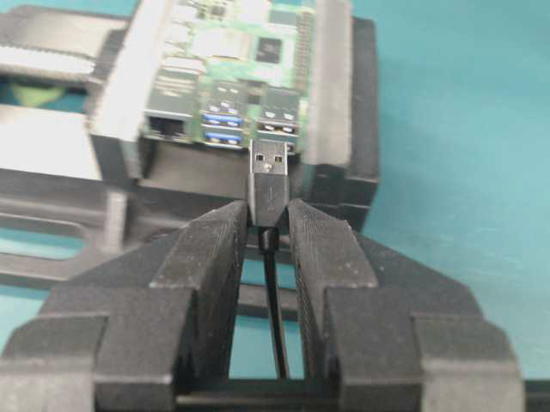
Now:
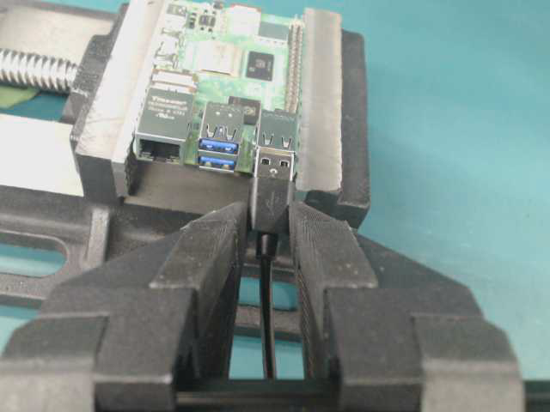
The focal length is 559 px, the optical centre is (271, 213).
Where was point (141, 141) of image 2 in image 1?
[149, 118]
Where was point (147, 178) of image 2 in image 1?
[159, 158]
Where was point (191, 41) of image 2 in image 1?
[201, 30]
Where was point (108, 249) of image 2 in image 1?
[126, 233]
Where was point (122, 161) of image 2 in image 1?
[133, 140]
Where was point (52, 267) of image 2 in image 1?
[73, 251]
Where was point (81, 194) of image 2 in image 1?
[99, 178]
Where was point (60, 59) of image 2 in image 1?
[78, 53]
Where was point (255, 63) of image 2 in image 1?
[264, 47]
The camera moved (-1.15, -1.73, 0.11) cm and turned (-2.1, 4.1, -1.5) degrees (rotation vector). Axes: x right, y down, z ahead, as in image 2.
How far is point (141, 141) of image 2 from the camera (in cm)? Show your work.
Same point in image 1: (149, 118)
Lens distortion: small
Without the rotation = (149, 118) rotated by (2.1, -4.1, 1.5) degrees = (108, 91)
Parallax in y = 91 - 141 = -50 px
Pixels from centre = 91 - 213 = -122 px
Depth = (focal length * move down - pixels from centre * move ahead) / parallax = (559 * (-1.73) - (-122) * 0.11) / (-50) = (-967.07 - (-13.42)) / (-50) = -953.65 / (-50) = 19.1 cm
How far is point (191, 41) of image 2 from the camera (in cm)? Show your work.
Same point in image 1: (201, 30)
Lens distortion: small
Without the rotation = (201, 30) rotated by (2.1, -4.1, 1.5) degrees = (164, 2)
Parallax in y = 2 - 41 = -39 px
Pixels from centre = 2 - 213 = -211 px
Depth = (focal length * move down - pixels from centre * move ahead) / parallax = (559 * (-1.73) - (-211) * 0.11) / (-39) = (-967.07 - (-23.21)) / (-39) = -943.86 / (-39) = 24.2 cm
